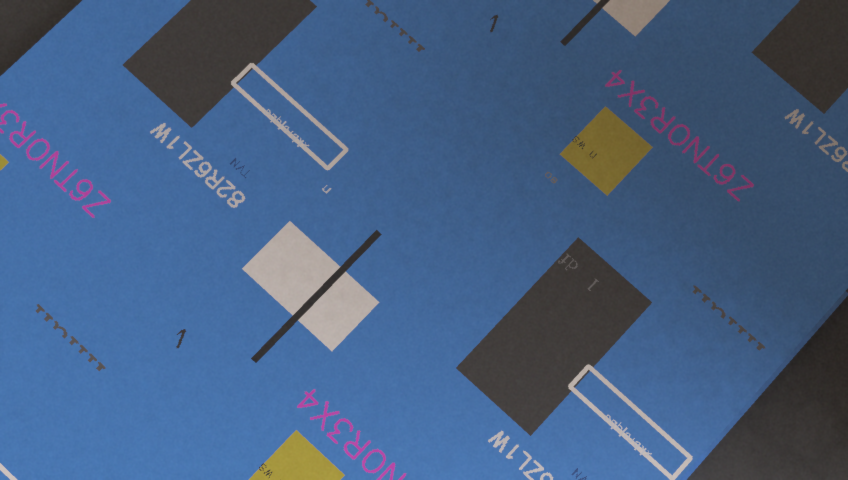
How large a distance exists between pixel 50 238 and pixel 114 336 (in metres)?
0.024

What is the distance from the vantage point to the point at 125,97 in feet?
1.196

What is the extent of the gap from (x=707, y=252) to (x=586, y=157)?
31mm

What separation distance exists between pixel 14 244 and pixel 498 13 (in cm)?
10.9

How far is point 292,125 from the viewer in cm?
36.5

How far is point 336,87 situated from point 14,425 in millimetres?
93

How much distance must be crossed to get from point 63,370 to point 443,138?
89 millimetres

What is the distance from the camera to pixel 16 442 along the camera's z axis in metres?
0.344

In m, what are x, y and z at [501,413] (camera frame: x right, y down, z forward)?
(0.015, 0.034, 0.351)

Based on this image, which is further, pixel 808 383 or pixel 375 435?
pixel 808 383

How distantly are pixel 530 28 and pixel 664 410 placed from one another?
8.4 cm

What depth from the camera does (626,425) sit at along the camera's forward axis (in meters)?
0.352

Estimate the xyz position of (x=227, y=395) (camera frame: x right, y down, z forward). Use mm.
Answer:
(-38, 30, 349)

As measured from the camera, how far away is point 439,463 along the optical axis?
13.70 inches

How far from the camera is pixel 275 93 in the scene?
36.7cm

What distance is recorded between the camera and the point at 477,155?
36.6 cm

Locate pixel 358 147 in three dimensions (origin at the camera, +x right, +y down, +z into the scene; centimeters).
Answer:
(-1.3, -1.9, 36.5)

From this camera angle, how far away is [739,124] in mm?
371

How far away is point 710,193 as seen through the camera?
366 mm
